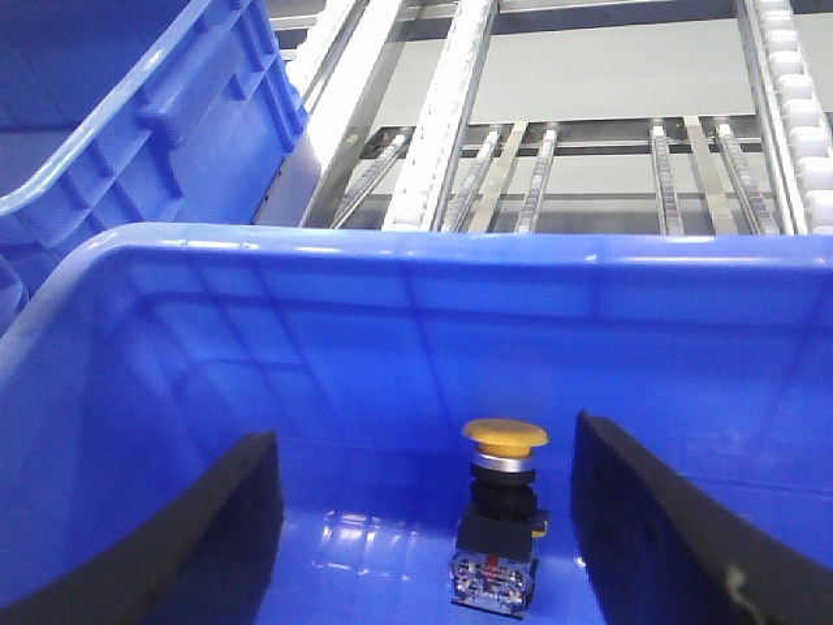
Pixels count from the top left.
Q1. The yellow-capped button — how long is it? Tell me briefly.
A1. Based on the photo, the length of the yellow-capped button is estimated at 3.3 cm.

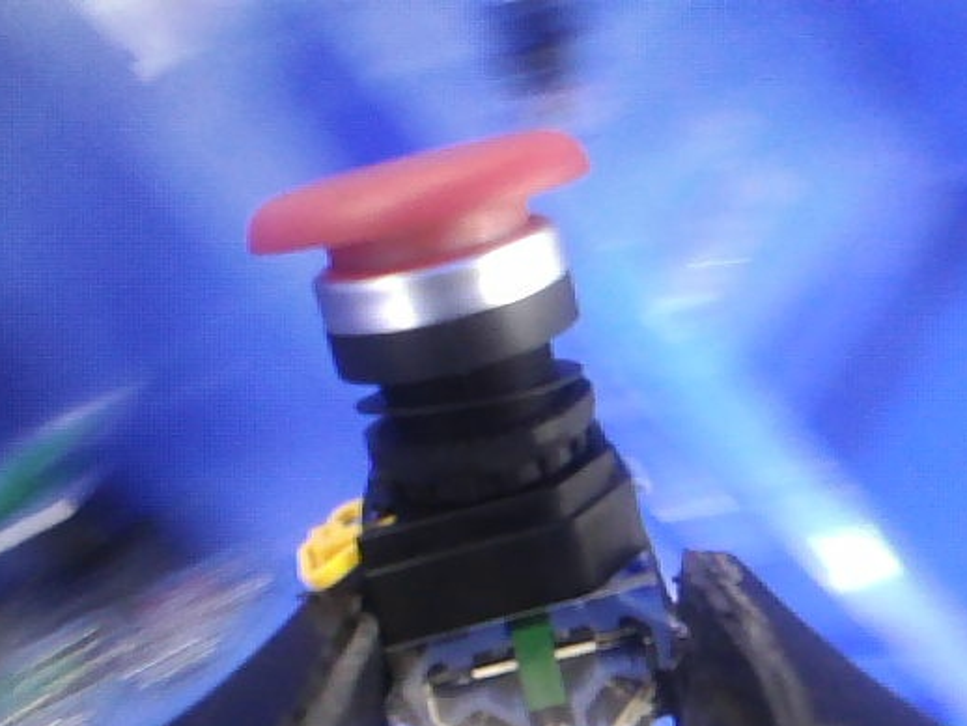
Q2. The red-capped button — how long is it? Tell me briefly.
A2. Based on the photo, the length of the red-capped button is estimated at 3.8 cm.

